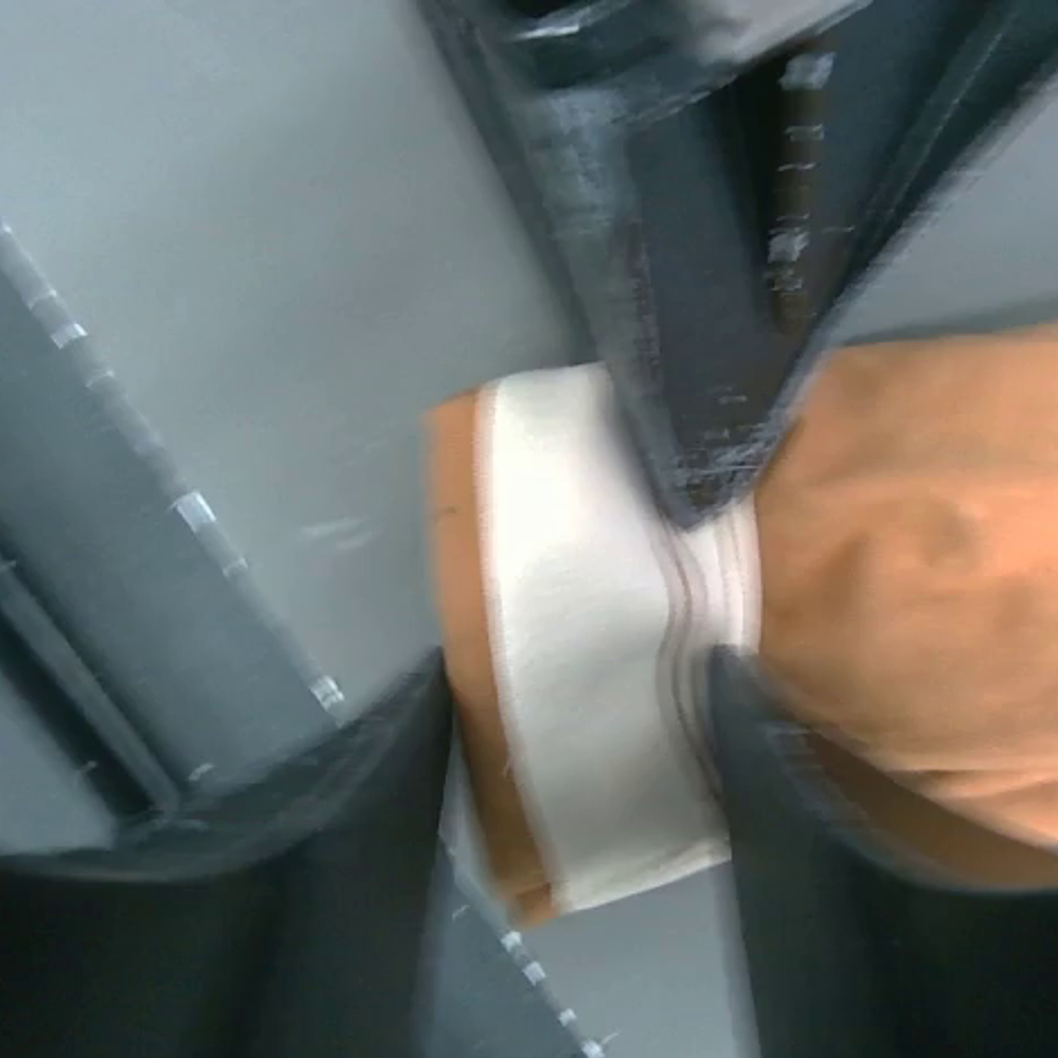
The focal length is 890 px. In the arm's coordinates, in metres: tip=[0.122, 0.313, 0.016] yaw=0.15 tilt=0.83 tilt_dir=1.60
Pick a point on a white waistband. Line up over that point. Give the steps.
White waistband: at (595, 676)
Going straight down, the gripper lands at: (583, 667)
Gap right in the picture ≈ 0.000 m
Gap up in the picture ≈ 0.002 m
Picture right, in the arm's axes = (cos(yaw), sin(yaw)) = (cos(0.15), sin(0.15)) = (0.989, 0.149)
Picture up, in the arm's axes = (-sin(yaw), cos(yaw)) = (-0.149, 0.989)
Move = gap right × picture right + gap up × picture up = 0.000 × (0.989, 0.149) + 0.002 × (-0.149, 0.989) = (0.000, 0.002) m
Target = tip + move = (0.122, 0.313) + (0.000, 0.002) = (0.122, 0.315) m
Distance to move = √(0.000² + 0.002²) = 0.002 m
Already lined up (within 0.02 m)? 0.002 < 0.02, so yes
